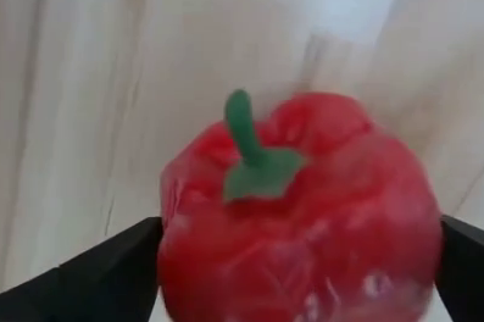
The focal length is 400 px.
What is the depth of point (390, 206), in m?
0.084
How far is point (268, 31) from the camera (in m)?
0.118
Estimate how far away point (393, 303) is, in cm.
8.5
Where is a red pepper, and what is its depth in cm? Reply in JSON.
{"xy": [302, 225], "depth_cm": 8.1}
